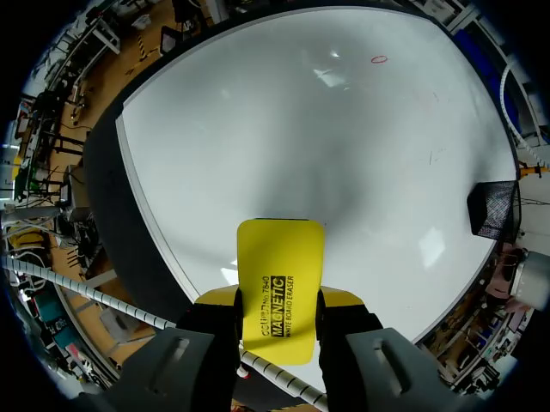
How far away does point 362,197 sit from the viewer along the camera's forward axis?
171 millimetres

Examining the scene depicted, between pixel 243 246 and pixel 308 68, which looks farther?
pixel 308 68

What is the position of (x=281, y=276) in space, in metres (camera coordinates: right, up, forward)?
(0.001, -0.035, 0.090)

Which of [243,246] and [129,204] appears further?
[129,204]

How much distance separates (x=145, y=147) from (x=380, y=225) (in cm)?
29.1

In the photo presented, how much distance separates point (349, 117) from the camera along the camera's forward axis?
16.7 centimetres

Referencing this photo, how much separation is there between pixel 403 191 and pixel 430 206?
54 millimetres

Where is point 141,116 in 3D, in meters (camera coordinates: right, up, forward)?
(-0.190, 0.129, 0.169)

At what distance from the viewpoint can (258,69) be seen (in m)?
0.166

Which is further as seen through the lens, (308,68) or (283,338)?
(308,68)

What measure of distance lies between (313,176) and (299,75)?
0.405ft

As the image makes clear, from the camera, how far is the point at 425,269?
6.85 inches

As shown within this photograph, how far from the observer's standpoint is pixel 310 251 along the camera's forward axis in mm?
91

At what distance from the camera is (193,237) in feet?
0.573

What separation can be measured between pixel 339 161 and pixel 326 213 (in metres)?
0.054

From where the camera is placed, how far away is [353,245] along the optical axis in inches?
6.82

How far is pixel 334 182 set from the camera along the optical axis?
17.1 centimetres

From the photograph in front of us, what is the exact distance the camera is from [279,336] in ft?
0.287

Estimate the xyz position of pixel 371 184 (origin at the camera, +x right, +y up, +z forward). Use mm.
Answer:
(96, 26, 170)

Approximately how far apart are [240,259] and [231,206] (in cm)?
9.2

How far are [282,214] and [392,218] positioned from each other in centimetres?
12.1
